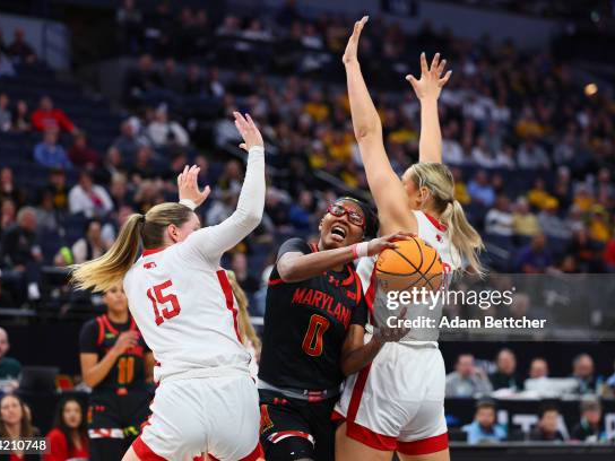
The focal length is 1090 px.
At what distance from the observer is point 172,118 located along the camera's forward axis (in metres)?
18.5

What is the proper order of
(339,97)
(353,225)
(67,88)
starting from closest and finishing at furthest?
(353,225) < (67,88) < (339,97)

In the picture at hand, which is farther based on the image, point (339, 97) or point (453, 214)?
point (339, 97)

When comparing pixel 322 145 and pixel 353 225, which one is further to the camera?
pixel 322 145

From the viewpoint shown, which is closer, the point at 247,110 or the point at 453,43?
the point at 247,110

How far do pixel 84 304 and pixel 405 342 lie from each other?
6766 millimetres

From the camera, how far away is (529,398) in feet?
34.8

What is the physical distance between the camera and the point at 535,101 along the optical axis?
25515 millimetres

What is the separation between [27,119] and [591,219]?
10.4 meters

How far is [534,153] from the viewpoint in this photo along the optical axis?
2302 cm

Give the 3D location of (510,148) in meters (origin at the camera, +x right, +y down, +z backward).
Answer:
(4.20, -1.70, -22.55)

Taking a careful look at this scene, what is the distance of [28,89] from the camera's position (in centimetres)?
1712

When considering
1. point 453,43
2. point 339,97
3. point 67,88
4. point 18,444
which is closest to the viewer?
point 18,444

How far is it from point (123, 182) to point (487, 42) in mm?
14699

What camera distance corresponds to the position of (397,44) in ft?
80.9

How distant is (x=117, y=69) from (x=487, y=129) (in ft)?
25.6

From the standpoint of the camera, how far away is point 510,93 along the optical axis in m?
25.3

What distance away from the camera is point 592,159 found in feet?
76.9

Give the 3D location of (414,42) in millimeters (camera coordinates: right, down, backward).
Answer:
(2491, -4390, -25399)

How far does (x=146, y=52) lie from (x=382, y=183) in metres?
16.0

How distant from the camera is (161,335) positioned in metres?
5.11

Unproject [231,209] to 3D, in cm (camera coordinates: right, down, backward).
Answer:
(-104, -28, -1478)

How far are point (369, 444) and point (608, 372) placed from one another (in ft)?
23.9
